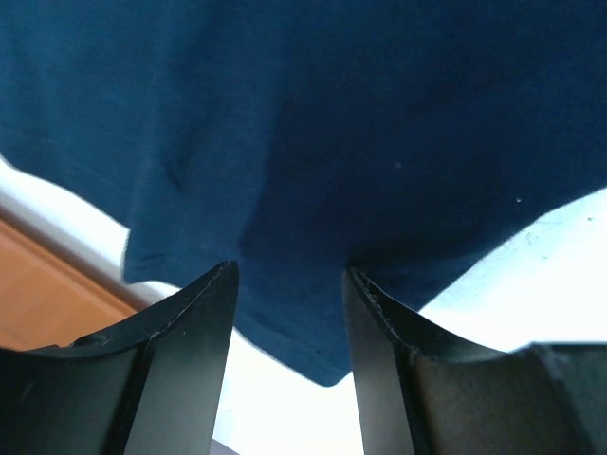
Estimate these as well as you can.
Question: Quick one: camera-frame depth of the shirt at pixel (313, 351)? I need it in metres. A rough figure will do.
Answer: around 0.18 metres

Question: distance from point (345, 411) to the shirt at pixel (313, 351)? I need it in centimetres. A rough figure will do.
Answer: around 7 centimetres

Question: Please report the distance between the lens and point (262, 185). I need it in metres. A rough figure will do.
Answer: around 0.13 metres

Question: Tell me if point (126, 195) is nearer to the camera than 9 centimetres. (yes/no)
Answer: no

